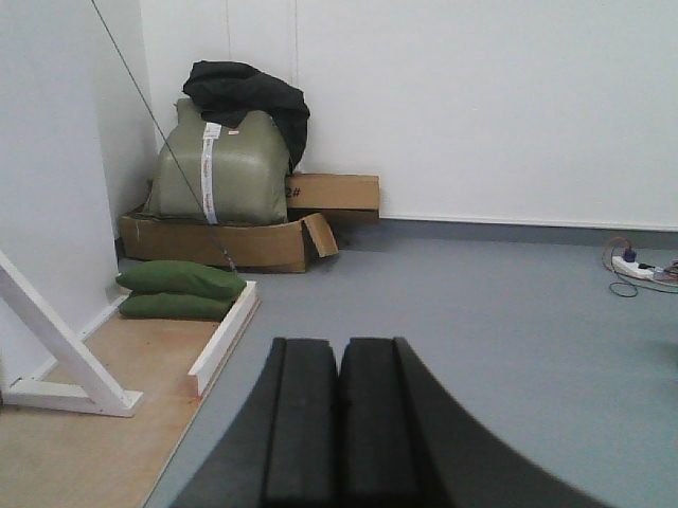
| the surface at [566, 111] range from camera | 249 centimetres |
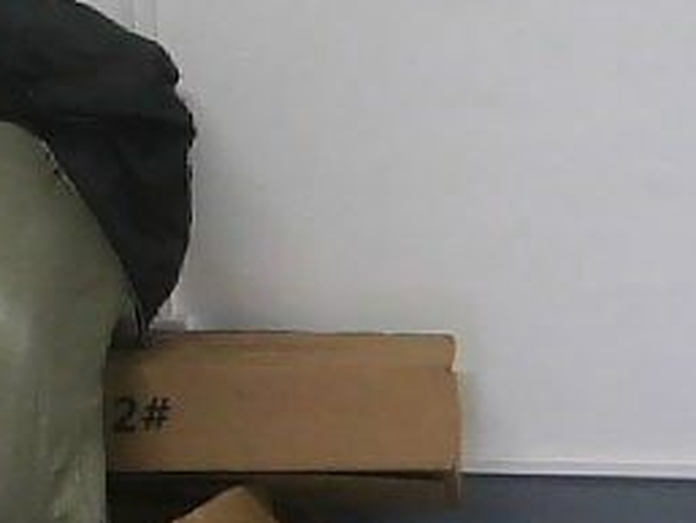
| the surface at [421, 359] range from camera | 183 centimetres |
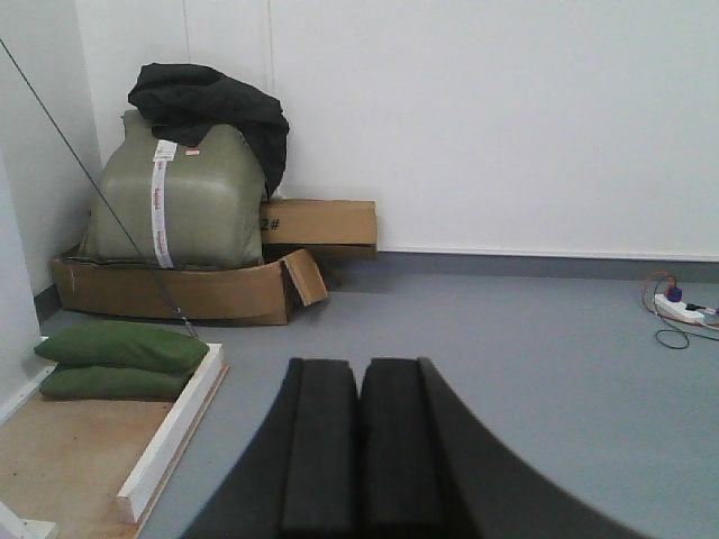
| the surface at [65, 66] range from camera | 216 centimetres |
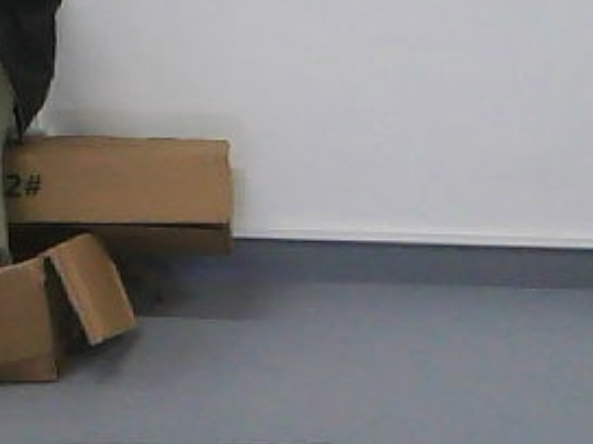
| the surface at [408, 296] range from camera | 244 centimetres |
